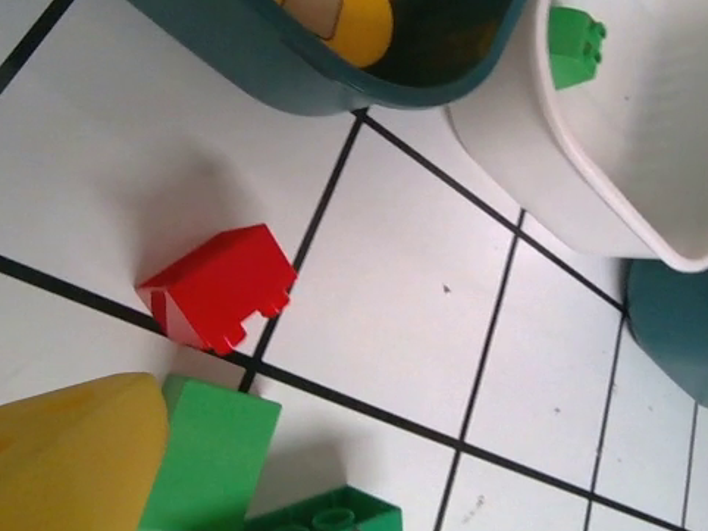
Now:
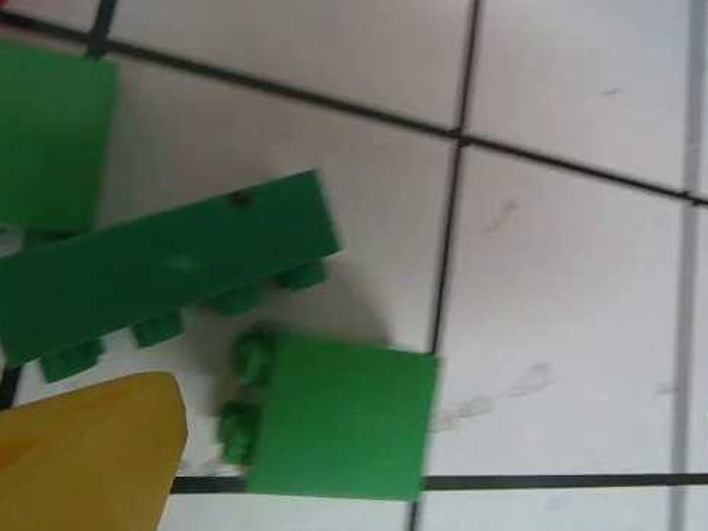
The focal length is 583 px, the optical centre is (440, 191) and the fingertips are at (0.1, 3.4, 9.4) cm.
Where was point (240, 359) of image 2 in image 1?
out of view
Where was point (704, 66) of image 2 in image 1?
[613, 390]
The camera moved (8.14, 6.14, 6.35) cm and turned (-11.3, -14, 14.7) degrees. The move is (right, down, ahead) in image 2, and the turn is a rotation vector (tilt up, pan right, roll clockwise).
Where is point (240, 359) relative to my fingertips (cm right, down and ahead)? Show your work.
Same point in image 1: out of view, so can't triangulate
Estimated depth ≈ 12.6 cm
Right of the camera = (x − centre x) × depth / focal length = (240 − 440) × 12.6 / 583 = -4.3 cm
Down from the camera = (y − centre y) × depth / focal length = (359 − 191) × 12.6 / 583 = 3.6 cm
From the fingertips = (right, down, depth) − fingertips = (-4.3, 3.6, 12.6) − (0.1, 3.4, 9.4) = (-4.4, 0.2, 3.2) cm
Between the fingers? no
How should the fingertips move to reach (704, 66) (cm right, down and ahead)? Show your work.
Same point in image 1: (613, 390)
Lens distortion: small
Corrected for the turn = (613, 390) rotated by (11.3, 14, -14.7) degrees = (807, 212)
Parallax in y = 212 − 66 = 146 px
Pixels from centre = 212 − 191 = 21 px
Depth = (focal length × move down − pixels from centre × move ahead) / parallax = (583 × 6.14 − 21 × 6.35) / 146 = (3579.62 − 133.35) / 146 = 3446.27 / 146 = 23.6 cm
Right of the camera = (x − centre x) × depth / focal length = (704 − 440) × 23.6 / 583 = 10.7 cm
Down from the camera = (y − centre y) × depth / focal length = (66 − 191) × 23.6 / 583 = -5.1 cm
From the fingertips = (right, down, depth) − fingertips = (10.7, -5.1, 23.6) − (0.1, 3.4, 9.4) = (10.6, -8.5, 14.2) cm
Between the fingers? no
